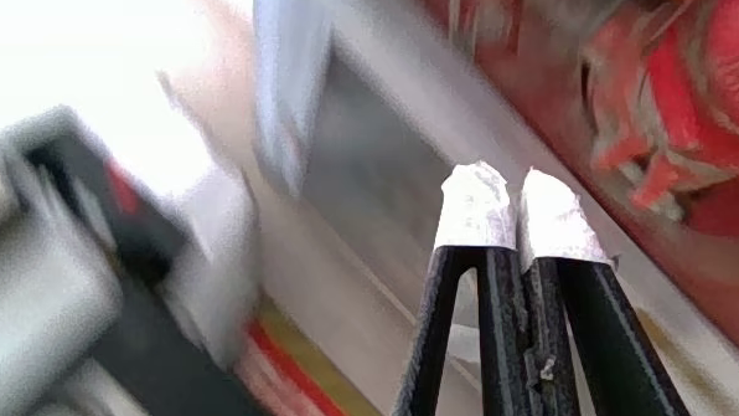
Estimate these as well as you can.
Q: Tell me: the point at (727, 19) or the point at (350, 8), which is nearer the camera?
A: the point at (727, 19)
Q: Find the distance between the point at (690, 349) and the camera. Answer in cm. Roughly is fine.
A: 44 centimetres
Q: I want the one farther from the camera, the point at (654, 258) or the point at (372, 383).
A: the point at (372, 383)
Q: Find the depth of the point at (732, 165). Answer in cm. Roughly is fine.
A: 38 centimetres
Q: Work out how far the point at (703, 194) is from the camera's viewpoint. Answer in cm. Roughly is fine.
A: 47 centimetres
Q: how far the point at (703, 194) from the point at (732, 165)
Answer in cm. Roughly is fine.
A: 9 centimetres
